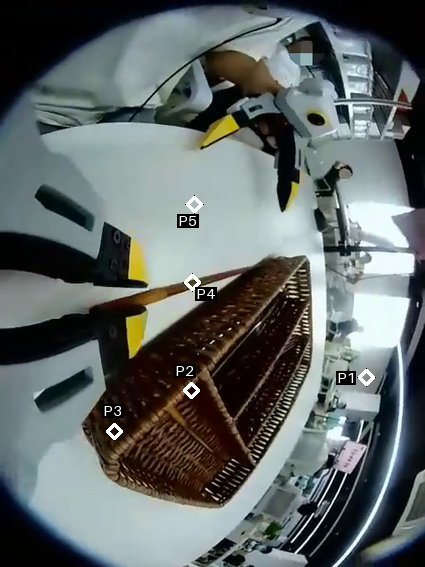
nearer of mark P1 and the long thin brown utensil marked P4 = The long thin brown utensil marked P4.
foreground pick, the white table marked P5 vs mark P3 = Mark P3.
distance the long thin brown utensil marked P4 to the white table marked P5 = 7.4 cm.
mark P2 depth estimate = 13.9 cm.
